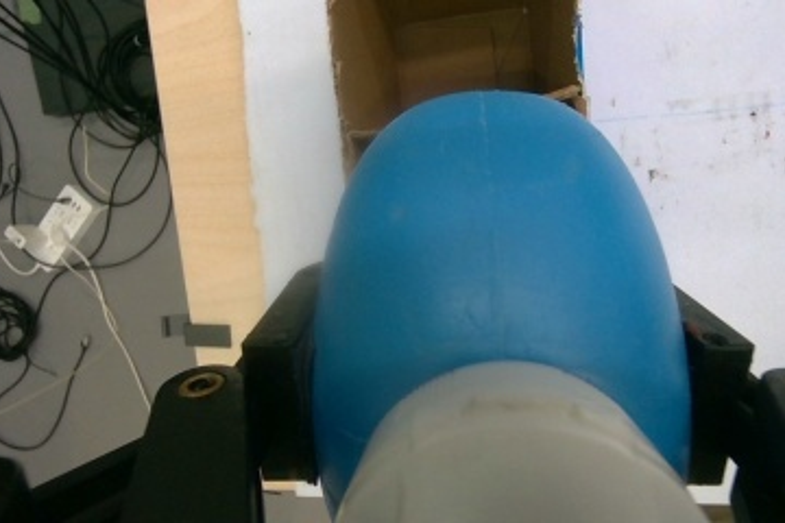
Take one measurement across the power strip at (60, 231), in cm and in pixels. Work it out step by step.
Physical size ~ 11.4 cm
Edges: (46, 212), (74, 251)
Size in pixels = sqrt((74 - 46)**2 + (251 - 212)**2) = 48 px
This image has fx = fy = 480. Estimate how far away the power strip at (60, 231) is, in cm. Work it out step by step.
Depth = focal length * physical size / size in pixels = 480 * 11.4 / 48 = 114.0 cm
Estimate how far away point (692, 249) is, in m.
0.343
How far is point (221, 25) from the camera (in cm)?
38.1
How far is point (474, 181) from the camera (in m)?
0.079
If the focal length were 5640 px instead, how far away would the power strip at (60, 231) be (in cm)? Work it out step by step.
Depth = focal length * physical size / size in pixels = 5640 * 11.4 / 48 = 1339.5 cm
